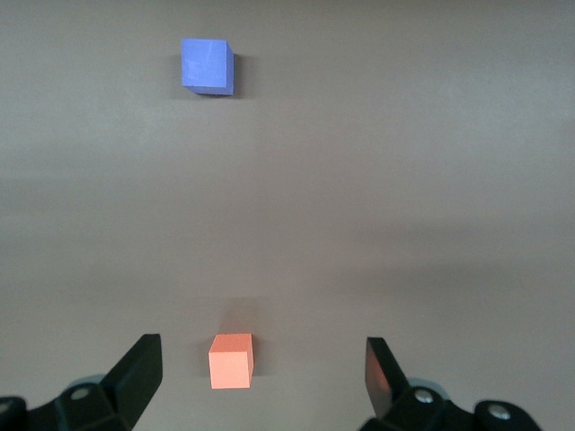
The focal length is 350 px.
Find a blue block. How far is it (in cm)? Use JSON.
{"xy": [207, 57], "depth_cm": 45.7}
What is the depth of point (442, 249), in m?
0.567
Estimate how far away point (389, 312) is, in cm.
58.7
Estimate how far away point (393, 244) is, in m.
0.565
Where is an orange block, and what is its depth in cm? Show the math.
Pixel: (230, 350)
Opposite edges: (230, 334), (231, 387)
Apparent size = sqrt((231 - 230)**2 + (387 - 334)**2) = 53 px
True size ~ 8.2 cm
Distance from the camera = focal length * true size / apparent size = 350 * 8.2 / 53 = 54.2 cm
